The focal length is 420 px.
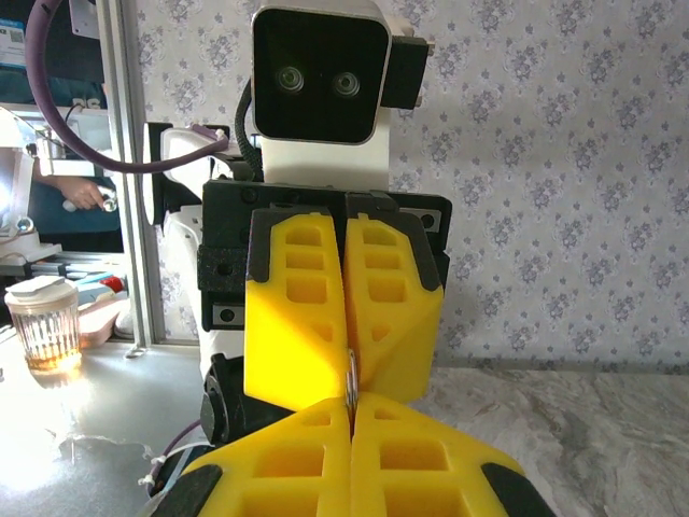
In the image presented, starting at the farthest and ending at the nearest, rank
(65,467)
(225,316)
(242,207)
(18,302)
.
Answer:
(18,302), (65,467), (225,316), (242,207)

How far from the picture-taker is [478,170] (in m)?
0.67

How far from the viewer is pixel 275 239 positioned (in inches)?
4.94

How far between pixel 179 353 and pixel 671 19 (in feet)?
3.02

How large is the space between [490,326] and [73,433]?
0.65 meters

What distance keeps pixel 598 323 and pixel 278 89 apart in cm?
78.7

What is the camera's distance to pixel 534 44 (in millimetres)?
622

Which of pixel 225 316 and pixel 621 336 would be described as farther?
pixel 621 336

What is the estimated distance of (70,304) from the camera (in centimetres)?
64.7

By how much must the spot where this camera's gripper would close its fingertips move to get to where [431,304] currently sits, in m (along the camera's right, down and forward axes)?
(0.022, -0.023, 0.019)

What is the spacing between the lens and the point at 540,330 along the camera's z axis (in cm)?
74.9

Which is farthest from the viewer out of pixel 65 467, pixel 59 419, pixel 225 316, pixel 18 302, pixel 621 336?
pixel 621 336

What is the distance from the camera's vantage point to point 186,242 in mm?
462

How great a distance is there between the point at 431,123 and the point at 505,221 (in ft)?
0.67

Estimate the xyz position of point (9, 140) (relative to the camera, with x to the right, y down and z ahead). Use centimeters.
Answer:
(-65.8, -23.1, 81.3)

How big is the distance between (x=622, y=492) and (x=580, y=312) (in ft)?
1.13

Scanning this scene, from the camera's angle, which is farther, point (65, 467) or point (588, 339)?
point (588, 339)

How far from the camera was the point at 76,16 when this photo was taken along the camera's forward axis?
707mm

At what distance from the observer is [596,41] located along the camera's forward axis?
619 mm

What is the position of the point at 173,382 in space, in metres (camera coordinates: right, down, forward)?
(-0.259, 0.187, 0.630)

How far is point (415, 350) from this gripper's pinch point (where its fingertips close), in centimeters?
2.5

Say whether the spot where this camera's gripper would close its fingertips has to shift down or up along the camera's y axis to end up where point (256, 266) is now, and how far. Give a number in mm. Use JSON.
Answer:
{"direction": "up", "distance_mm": 33}

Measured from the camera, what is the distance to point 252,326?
0.11 meters

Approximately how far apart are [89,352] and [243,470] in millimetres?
777

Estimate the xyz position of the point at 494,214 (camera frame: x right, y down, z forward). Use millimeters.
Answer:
(245, -73, 692)

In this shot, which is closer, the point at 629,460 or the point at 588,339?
the point at 629,460

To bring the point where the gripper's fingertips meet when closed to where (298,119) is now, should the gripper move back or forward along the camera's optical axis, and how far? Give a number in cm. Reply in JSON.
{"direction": "forward", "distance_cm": 5.1}
